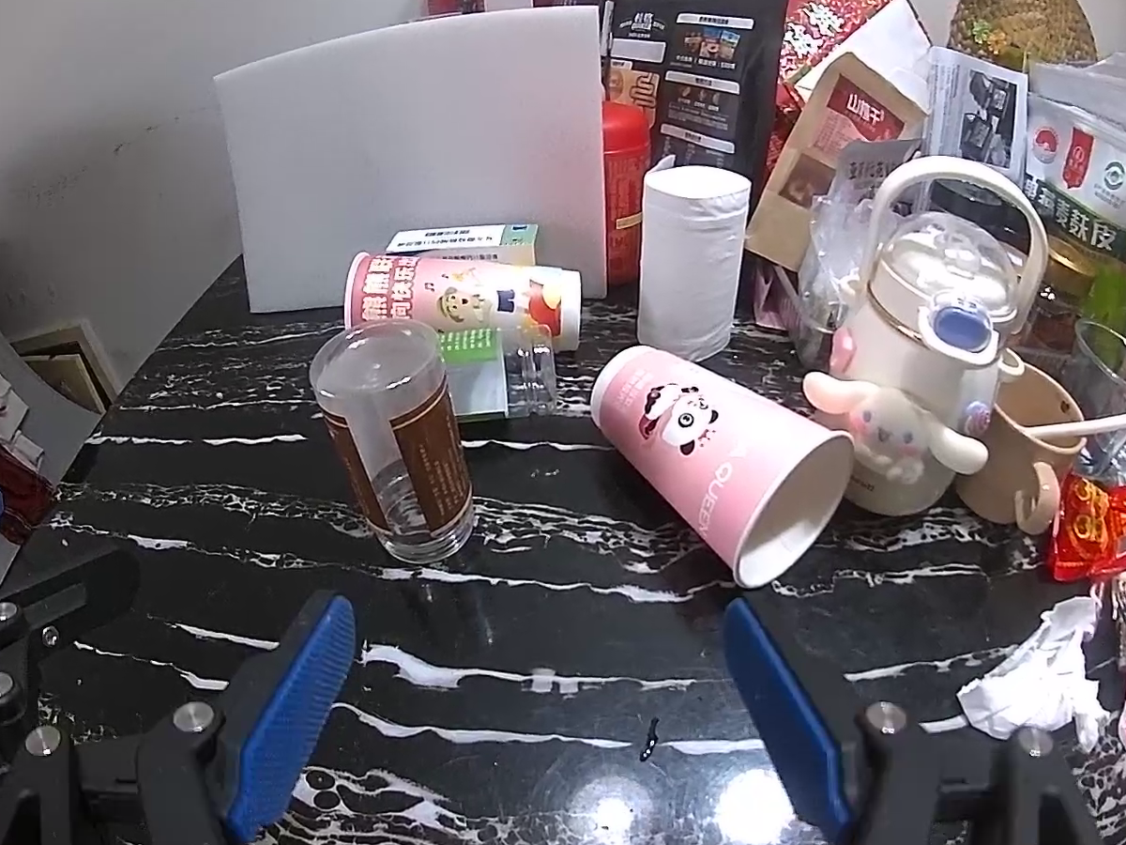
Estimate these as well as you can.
Which of the white board at pixel (455, 119) or the cream kettle-shaped bottle is the shorter distance from the camera? cream kettle-shaped bottle
teleop here, will the pink paper cup at pixel (757, 475) fit between the pads at 90 mm open? (Y/N) Y.
